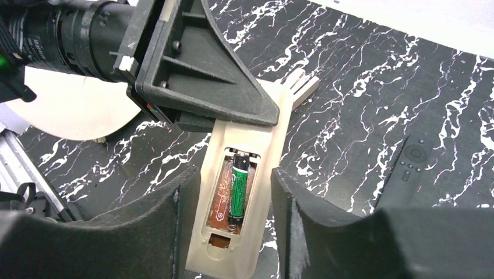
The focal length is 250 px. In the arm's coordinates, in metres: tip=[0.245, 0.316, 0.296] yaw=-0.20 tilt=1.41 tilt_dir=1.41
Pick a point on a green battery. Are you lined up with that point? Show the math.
Green battery: at (240, 159)
Where the gripper would land, going straight down: (235, 173)
Gap right in the picture ≈ 0.004 m
Gap up in the picture ≈ 0.008 m
Picture right, in the arm's axes = (cos(yaw), sin(yaw)) = (cos(-0.20), sin(-0.20)) = (0.980, -0.199)
Picture up, in the arm's axes = (-sin(yaw), cos(yaw)) = (0.199, 0.980)
Move = gap right × picture right + gap up × picture up = 0.004 × (0.980, -0.199) + 0.008 × (0.199, 0.980) = (0.006, 0.007) m
Goal = tip + move = (0.245, 0.316) + (0.006, 0.007) = (0.251, 0.323) m
Distance to move = √(0.006² + 0.007²) = 0.009 m
Lined up (within 0.02 m)? 0.009 < 0.02, so yes
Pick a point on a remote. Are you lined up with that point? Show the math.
Remote: at (402, 184)
Where the gripper would land, going straight down: (235, 173)
Gap right in the picture ≈ 0.195 m
Gap up in the picture ≈ 0.073 m, ignoring height (the point only appears below the landing spot because of the viewpoint)
Picture right, in the arm's axes = (cos(yaw), sin(yaw)) = (cos(-0.20), sin(-0.20)) = (0.980, -0.199)
Picture up, in the arm's axes = (-sin(yaw), cos(yaw)) = (0.199, 0.980)
Move = gap right × picture right + gap up × picture up = 0.195 × (0.980, -0.199) + 0.073 × (0.199, 0.980) = (0.206, 0.033) m
Goal = tip + move = (0.245, 0.316) + (0.206, 0.033) = (0.451, 0.349) m
Distance to move = √(0.206² + 0.033²) = 0.209 m
Lined up (within 0.02 m)? 0.209 ≥ 0.02, so no
